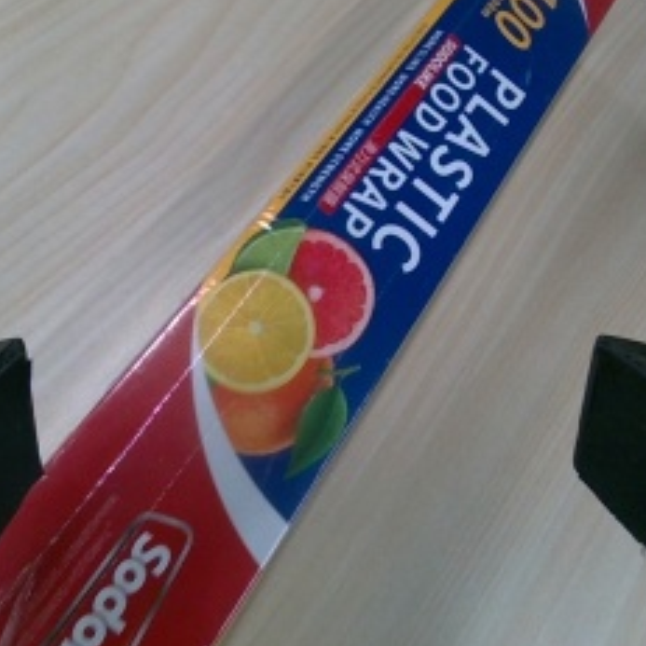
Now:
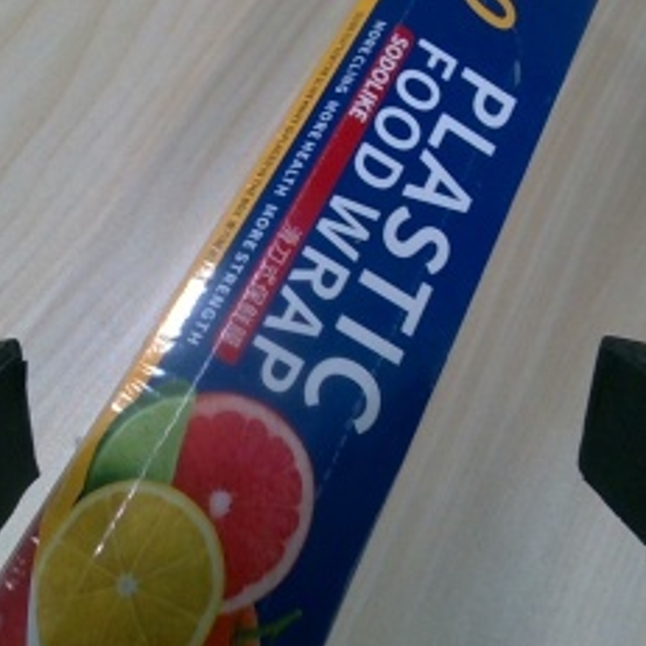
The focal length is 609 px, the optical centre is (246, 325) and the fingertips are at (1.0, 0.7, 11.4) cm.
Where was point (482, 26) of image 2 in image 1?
[507, 45]
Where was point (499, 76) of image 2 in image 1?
[516, 77]
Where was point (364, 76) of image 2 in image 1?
[426, 62]
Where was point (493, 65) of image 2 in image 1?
[513, 70]
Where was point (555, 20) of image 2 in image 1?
[557, 48]
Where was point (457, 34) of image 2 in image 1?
[490, 47]
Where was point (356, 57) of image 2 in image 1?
[421, 50]
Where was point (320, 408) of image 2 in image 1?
[382, 252]
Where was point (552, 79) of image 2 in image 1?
[551, 83]
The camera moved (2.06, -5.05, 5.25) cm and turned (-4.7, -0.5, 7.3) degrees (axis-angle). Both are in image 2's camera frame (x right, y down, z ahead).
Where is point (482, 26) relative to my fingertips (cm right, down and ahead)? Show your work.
Same point in image 1: (507, 45)
Lens distortion: small
With the camera's turn undone = (507, 45) rotated by (4.7, 0.5, -7.3) degrees = (482, -53)
Disparity in y = -53 − 26 = -79 px
Pixels from centre = -53 − 325 = -378 px
Depth = (focal length × move down − pixels from centre × move ahead) / disparity = (609 × (-5.05) − (-378) × 5.25) / (-79) = (-3075.45 − (-1984.5)) / (-79) = -1090.95 / (-79) = 13.8 cm
Right of the camera = (x − centre x) × depth / focal length = (482 − 246) × 13.8 / 609 = 5.3 cm
Down from the camera = (y − centre y) × depth / focal length = (26 − 325) × 13.8 / 609 = -6.8 cm
From the fingertips = (right, down, depth) − fingertips = (5.3, -6.8, 13.8) − (1.0, 0.7, 11.4) = (4.3, -7.5, 2.4) cm
Would closing now pinch that exact spot? no
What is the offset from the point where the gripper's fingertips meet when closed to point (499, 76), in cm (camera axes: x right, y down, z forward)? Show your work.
Same point in image 1: (516, 77)
Lens distortion: small
With the camera's turn undone = (516, 77) rotated by (4.7, 0.5, -7.3) degrees = (495, -19)
Disparity in y = -19 − 76 = -95 px
Pixels from centre = -19 − 325 = -344 px
Depth = (focal length × move down − pixels from centre × move ahead) / disparity = (609 × (-5.05) − (-344) × 5.25) / (-95) = (-3075.45 − (-1806)) / (-95) = -1269.45 / (-95) = 13.4 cm
Right of the camera = (x − centre x) × depth / focal length = (499 − 246) × 13.4 / 609 = 5.6 cm
Down from the camera = (y − centre y) × depth / focal length = (76 − 325) × 13.4 / 609 = -5.5 cm
From the fingertips = (right, down, depth) − fingertips = (5.6, -5.5, 13.4) − (1.0, 0.7, 11.4) = (4.6, -6.2, 2.0) cm
Would closing now pinch that exact spot? no
